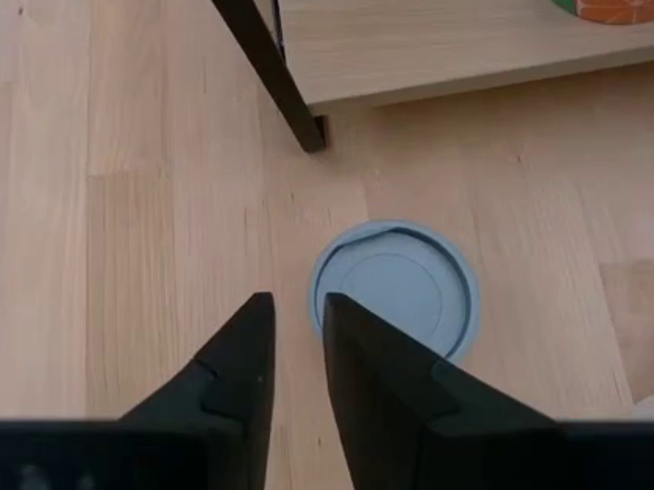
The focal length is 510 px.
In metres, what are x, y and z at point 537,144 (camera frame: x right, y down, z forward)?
(0.095, -0.046, 0.244)

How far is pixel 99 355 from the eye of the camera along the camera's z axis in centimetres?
22.4

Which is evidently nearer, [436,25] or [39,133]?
[436,25]

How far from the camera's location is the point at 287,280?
0.758ft

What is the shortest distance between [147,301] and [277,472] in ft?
0.315

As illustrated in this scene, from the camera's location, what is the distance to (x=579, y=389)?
0.719ft

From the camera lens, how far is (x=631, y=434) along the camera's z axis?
0.036 m

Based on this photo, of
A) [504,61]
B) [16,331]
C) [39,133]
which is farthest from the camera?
[39,133]

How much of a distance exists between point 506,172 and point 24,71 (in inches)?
10.38

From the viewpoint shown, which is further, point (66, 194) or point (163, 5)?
point (163, 5)

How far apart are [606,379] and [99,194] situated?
244 mm

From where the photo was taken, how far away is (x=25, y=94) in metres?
0.259

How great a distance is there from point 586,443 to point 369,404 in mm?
43

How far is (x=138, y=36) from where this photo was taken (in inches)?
10.45

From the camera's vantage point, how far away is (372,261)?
20.4cm

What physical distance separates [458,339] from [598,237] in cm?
8.7

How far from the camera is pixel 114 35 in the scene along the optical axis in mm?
266

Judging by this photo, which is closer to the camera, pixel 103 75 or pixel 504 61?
pixel 504 61

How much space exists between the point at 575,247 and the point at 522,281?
0.028 meters

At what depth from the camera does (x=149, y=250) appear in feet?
0.774

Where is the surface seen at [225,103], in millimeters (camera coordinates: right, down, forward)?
(-53, -73, 254)

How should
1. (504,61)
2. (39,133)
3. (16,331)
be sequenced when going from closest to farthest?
(504,61) → (16,331) → (39,133)

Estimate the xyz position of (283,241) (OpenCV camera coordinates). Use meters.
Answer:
(-0.022, -0.002, 0.236)
